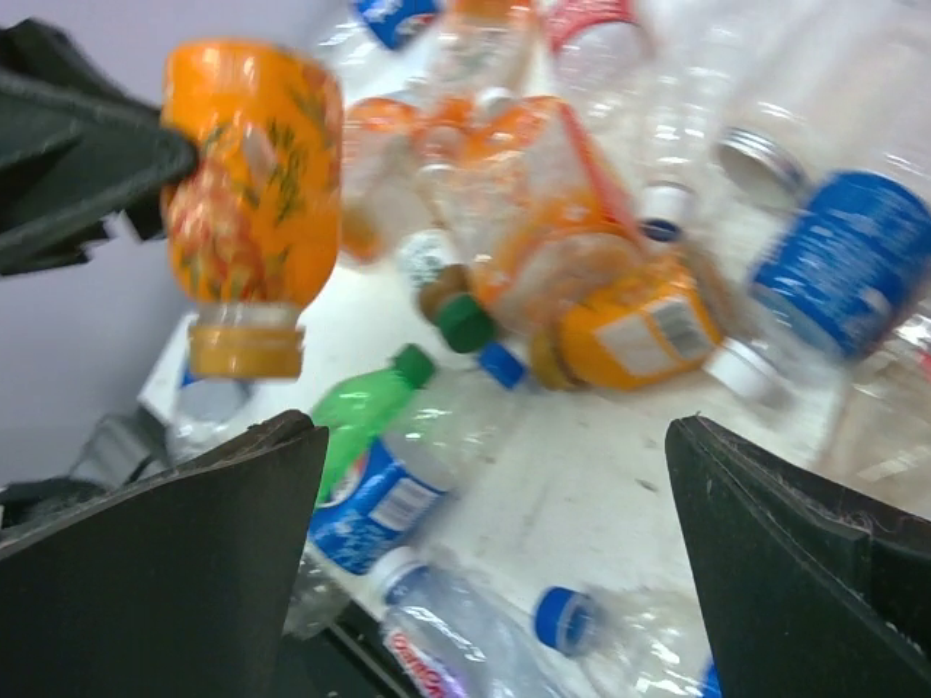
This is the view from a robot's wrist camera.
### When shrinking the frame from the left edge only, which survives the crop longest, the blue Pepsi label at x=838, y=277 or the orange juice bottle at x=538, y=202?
the blue Pepsi label

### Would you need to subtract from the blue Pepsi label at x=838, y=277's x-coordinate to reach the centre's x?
yes

